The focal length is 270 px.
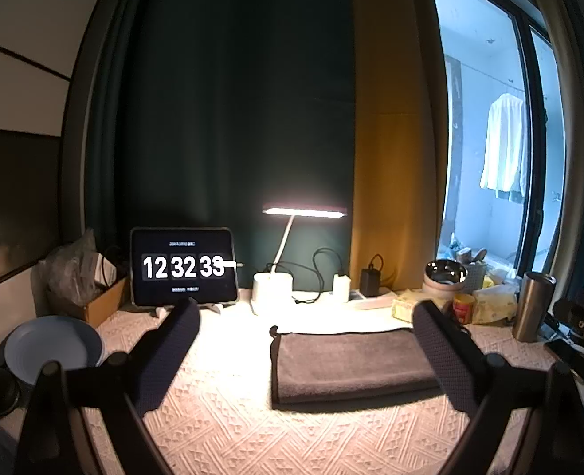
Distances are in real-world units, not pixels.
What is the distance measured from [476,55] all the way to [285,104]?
270.9cm

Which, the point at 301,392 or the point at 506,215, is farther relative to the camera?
the point at 506,215

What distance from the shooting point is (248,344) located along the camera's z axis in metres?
0.482

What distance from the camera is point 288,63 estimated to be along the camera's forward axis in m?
0.554

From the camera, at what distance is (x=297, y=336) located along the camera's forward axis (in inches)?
20.11

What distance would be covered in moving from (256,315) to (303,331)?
0.384 ft

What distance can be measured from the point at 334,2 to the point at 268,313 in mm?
818

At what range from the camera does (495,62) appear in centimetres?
176.4

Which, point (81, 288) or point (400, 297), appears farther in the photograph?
point (400, 297)

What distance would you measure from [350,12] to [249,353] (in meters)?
0.839

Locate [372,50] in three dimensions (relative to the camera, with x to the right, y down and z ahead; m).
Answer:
(0.205, -0.485, 0.563)

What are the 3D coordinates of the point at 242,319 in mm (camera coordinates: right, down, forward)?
(-108, 179, 570)

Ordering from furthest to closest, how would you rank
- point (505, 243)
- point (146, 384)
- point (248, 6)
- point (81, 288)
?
point (505, 243) → point (248, 6) → point (81, 288) → point (146, 384)

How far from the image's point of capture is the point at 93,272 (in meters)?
0.414

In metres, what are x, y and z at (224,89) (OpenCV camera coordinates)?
(-0.167, -0.355, 0.571)

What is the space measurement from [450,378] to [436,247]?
2.425 feet

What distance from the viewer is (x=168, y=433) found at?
24.9 cm

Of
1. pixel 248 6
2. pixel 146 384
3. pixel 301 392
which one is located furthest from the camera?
pixel 248 6

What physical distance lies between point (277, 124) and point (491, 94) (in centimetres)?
252.0

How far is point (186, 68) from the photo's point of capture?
20.95 inches

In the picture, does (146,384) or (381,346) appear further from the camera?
(381,346)

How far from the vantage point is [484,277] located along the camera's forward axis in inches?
25.79

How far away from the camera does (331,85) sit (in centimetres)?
58.0
